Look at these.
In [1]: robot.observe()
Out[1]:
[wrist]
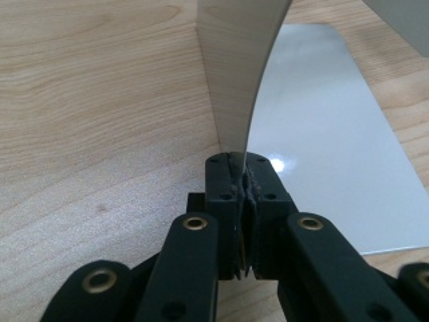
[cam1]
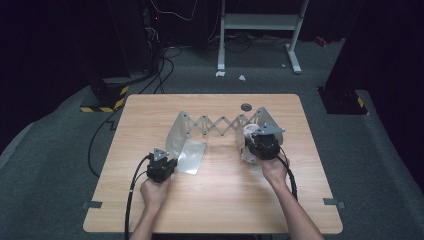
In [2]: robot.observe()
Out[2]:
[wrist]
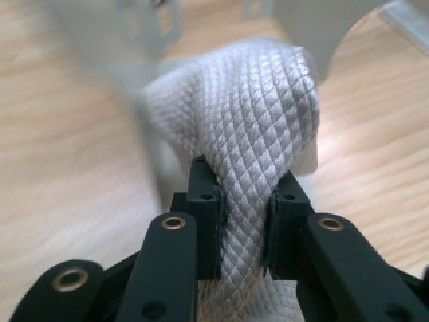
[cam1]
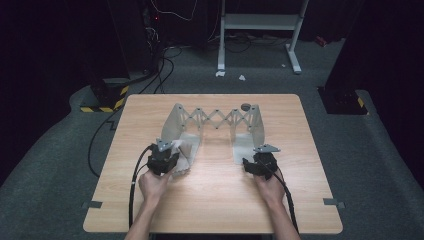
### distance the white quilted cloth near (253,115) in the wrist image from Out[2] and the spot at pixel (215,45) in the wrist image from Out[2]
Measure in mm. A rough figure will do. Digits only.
166

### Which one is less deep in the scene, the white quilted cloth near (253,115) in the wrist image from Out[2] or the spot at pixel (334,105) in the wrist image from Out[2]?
white quilted cloth near (253,115) in the wrist image from Out[2]

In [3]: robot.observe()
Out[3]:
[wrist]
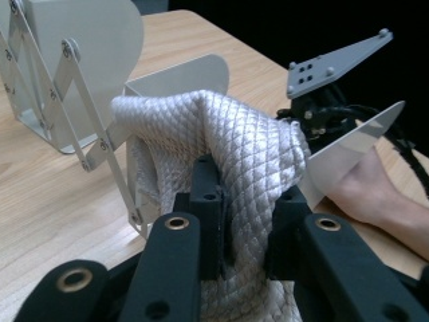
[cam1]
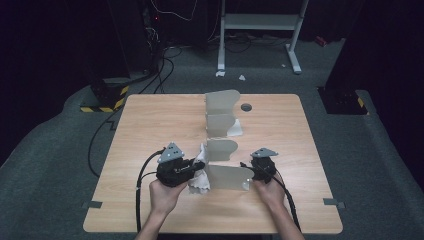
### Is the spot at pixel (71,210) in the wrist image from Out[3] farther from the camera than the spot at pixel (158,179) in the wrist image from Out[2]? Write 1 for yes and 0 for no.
1

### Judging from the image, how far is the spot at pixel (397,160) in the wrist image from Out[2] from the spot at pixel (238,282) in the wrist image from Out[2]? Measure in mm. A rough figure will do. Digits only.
148

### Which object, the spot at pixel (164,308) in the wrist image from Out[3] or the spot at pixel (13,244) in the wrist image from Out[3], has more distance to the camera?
spot at pixel (13,244) in the wrist image from Out[3]

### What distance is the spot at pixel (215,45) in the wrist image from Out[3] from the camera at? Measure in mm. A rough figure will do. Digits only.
550

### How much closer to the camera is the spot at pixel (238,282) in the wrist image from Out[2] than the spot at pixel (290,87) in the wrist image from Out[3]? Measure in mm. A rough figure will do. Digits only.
167

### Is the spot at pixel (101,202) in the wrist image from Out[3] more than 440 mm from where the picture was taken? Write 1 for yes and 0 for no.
0

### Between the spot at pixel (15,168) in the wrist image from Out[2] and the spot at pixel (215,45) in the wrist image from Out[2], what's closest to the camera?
spot at pixel (15,168) in the wrist image from Out[2]

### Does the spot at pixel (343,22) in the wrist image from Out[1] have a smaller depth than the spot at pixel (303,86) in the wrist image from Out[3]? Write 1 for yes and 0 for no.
1

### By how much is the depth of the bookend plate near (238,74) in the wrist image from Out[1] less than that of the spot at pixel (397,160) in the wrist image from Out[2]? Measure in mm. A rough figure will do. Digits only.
94

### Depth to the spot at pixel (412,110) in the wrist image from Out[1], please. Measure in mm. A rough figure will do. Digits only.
154

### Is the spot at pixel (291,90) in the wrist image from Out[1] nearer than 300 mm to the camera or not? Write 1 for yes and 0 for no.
1

